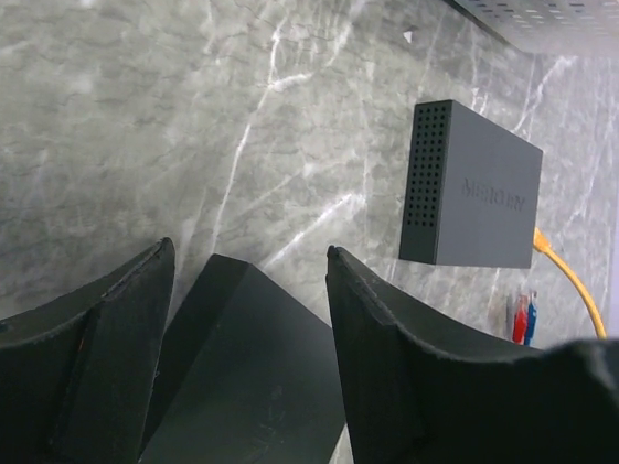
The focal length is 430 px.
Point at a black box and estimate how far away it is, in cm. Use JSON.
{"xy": [470, 205], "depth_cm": 27.6}
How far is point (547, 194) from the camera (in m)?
0.444
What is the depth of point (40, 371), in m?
0.063
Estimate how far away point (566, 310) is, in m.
0.510
